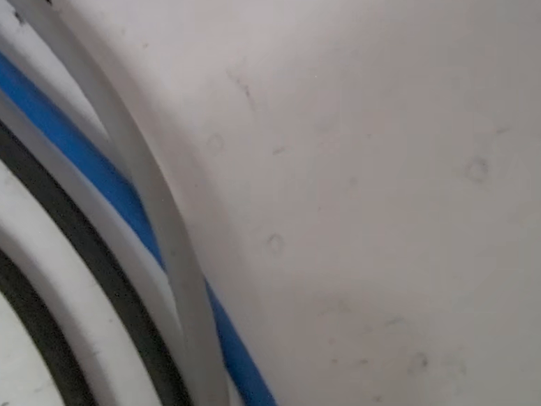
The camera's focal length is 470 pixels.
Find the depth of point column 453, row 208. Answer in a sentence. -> Measured from the camera, point column 453, row 208 is 0.095 meters away.
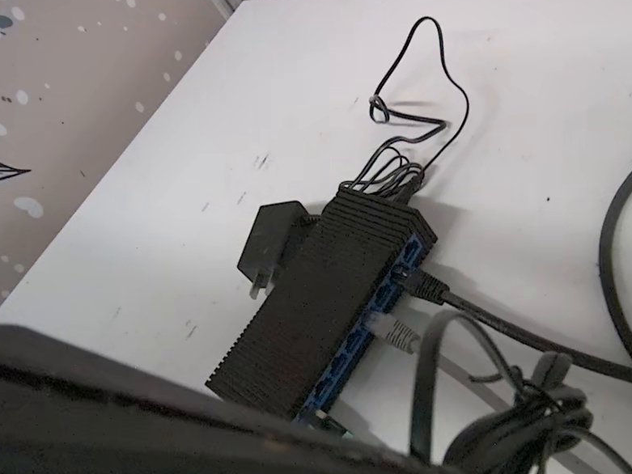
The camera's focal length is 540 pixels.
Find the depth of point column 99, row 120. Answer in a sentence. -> Measured from the camera, point column 99, row 120 is 0.714 meters away.
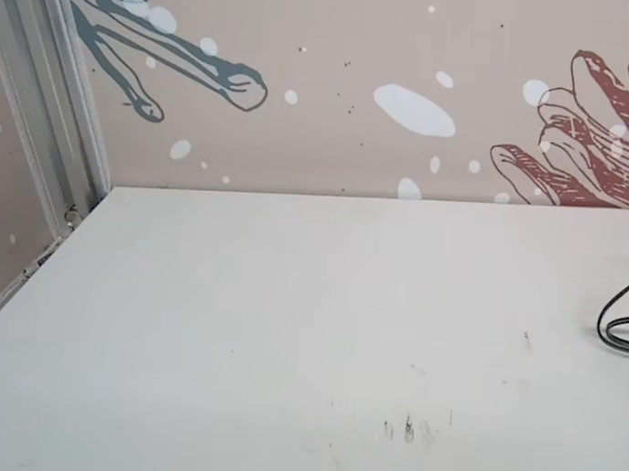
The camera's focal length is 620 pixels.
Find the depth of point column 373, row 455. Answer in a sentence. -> Measured from the camera, point column 373, row 455 is 0.260 meters away.
